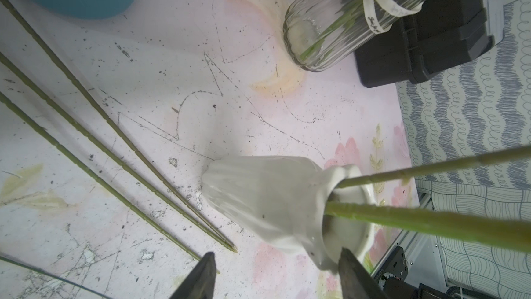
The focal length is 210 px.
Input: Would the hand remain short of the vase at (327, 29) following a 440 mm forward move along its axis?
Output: No.
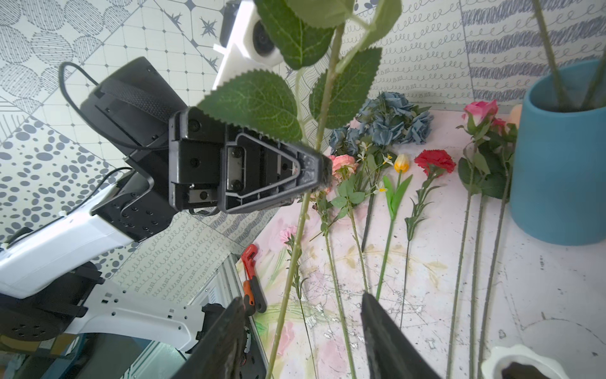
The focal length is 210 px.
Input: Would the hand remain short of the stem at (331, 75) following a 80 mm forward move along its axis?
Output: No.
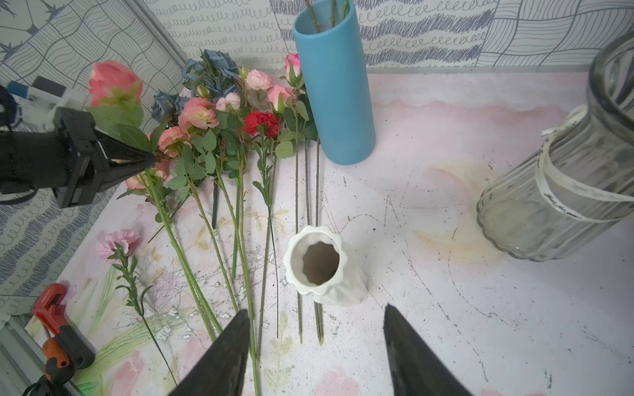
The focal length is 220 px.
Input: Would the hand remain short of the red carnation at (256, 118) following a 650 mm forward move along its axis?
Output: No.
